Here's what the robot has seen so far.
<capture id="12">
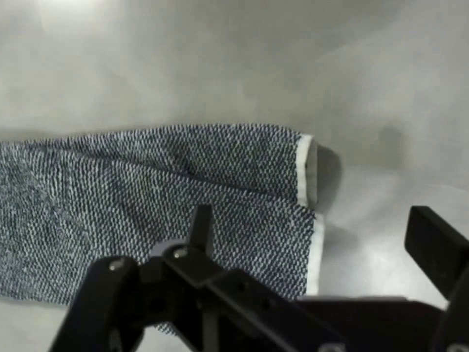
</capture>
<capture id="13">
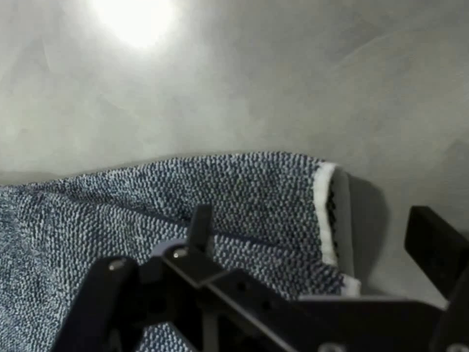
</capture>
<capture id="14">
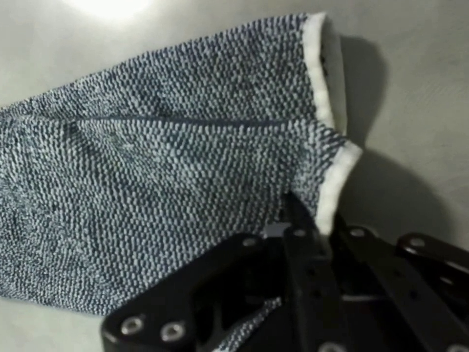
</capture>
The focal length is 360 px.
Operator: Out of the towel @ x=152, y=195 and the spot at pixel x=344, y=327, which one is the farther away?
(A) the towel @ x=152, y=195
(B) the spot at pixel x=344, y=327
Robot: (A) the towel @ x=152, y=195
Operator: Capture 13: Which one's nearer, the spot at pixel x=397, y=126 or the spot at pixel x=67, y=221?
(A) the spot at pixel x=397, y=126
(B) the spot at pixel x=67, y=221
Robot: (A) the spot at pixel x=397, y=126
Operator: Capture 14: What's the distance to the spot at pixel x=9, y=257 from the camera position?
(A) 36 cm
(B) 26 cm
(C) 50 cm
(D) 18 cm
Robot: (B) 26 cm
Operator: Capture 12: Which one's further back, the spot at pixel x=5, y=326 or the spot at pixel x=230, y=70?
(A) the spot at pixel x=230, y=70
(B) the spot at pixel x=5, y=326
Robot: (B) the spot at pixel x=5, y=326
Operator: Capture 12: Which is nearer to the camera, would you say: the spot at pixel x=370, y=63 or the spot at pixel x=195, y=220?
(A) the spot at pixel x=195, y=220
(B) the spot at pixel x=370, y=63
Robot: (A) the spot at pixel x=195, y=220
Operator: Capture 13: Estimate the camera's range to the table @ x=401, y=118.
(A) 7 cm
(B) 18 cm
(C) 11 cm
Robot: (B) 18 cm
